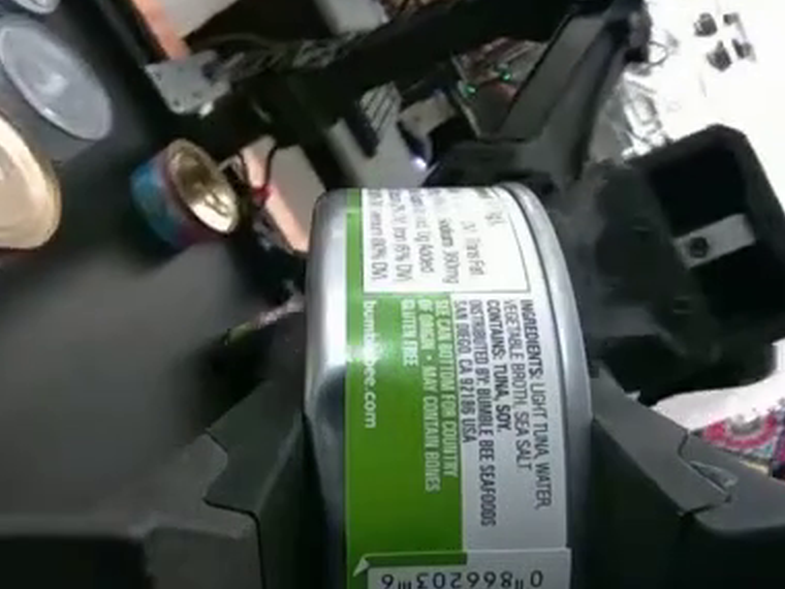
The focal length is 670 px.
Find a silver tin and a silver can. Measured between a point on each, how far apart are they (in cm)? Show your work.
Silver tin: pixel (329, 240), depth ≈ 9.4 cm
Silver can: pixel (449, 368), depth ≈ 8.0 cm
Gap in the image plane ≈ 2.2 cm
Depth gap = 9.4 − 8.0 = 1.4 cm
Distance = √(gap in the image plane² + depth gap²) = √(2.2² + 1.4²) = 2.6 cm
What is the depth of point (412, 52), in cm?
55.2
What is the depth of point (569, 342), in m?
0.084
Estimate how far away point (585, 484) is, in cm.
7.5
